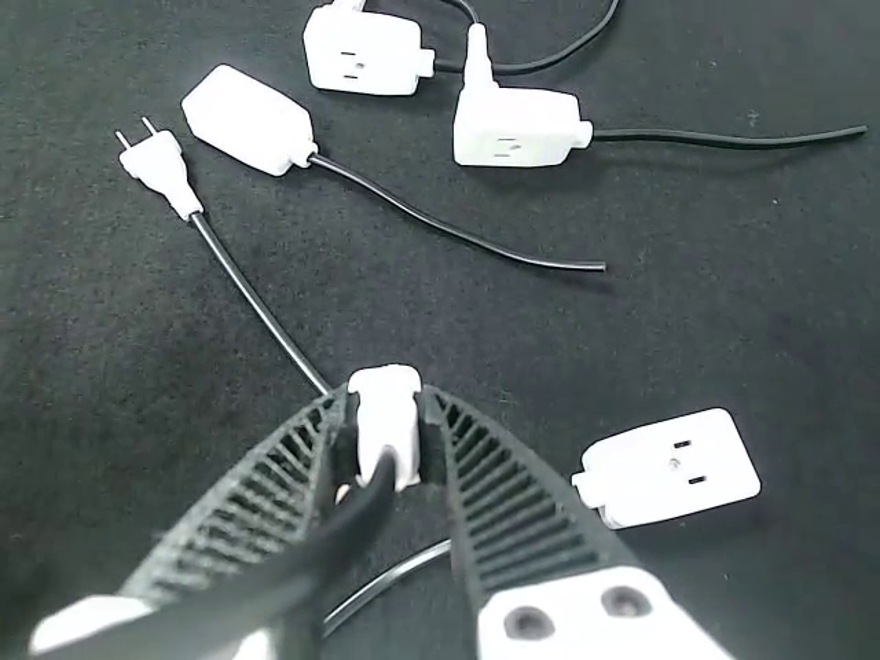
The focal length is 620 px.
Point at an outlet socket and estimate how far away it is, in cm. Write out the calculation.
Position in the image: (365, 52)
Edge pixels: (304, 43), (432, 60)
Span in pixels = √((432 − 304)² + (60 − 43)²) = 129 px
Actual span ≈ 5.6 cm
Distance = focal length × actual span / span in pixels = 620 × 5.6 / 129 = 26.9 cm
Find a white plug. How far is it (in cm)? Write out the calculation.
Position in the image: (382, 420)
Edge pixels: (358, 427), (417, 427)
Span in pixels = 417 − 358 = 59 px
Actual span ≈ 1.2 cm
Distance = focal length × actual span / span in pixels = 620 × 1.2 / 59 = 12.6 cm
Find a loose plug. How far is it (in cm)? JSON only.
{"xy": [156, 157], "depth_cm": 26.7}
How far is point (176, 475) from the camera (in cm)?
21.9
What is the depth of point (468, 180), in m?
0.27
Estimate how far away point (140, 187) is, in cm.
27.1
